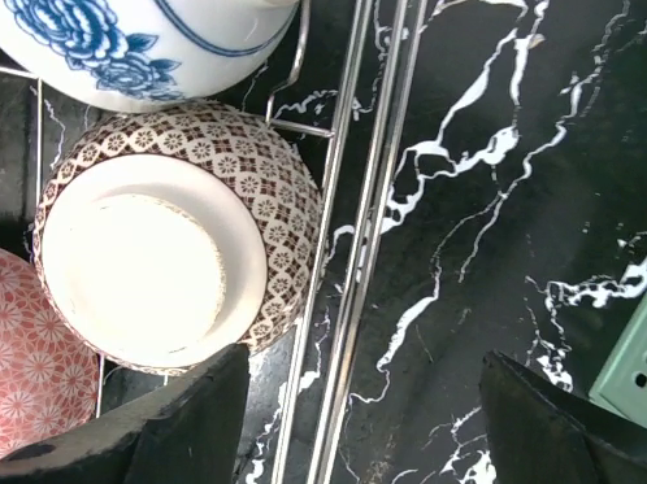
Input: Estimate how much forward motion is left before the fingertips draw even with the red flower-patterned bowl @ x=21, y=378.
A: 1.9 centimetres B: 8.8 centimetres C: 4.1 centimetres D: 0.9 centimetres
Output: A: 1.9 centimetres
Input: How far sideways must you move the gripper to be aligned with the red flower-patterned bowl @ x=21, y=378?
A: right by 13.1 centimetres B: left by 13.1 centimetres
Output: B: left by 13.1 centimetres
